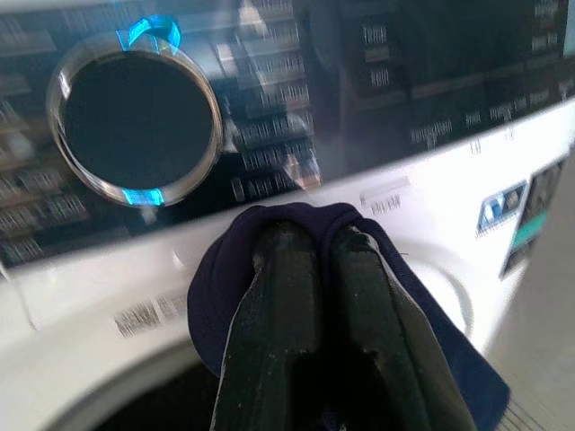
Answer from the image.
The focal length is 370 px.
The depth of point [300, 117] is 15.8 centimetres.
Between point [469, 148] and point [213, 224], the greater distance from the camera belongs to point [469, 148].
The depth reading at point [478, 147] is 21.3 centimetres.
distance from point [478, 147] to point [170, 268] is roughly 18.4 centimetres
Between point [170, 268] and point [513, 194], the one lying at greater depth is point [513, 194].
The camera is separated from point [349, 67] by 15.8 centimetres.
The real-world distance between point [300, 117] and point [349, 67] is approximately 3.1 centimetres.
